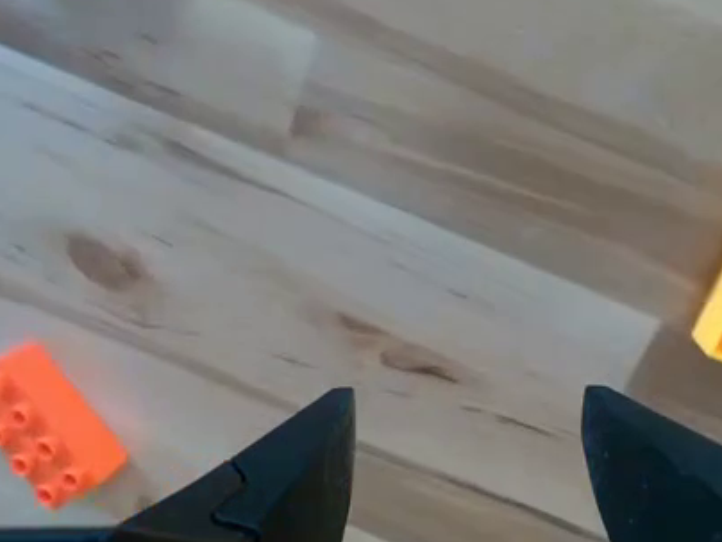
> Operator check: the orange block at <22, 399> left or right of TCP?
Left, I think.
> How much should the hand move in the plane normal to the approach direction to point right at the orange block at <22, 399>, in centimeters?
Move the gripper 17.1cm to the left and 5.9cm down.
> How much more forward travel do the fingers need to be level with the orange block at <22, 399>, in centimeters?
That'd be 10.8cm.
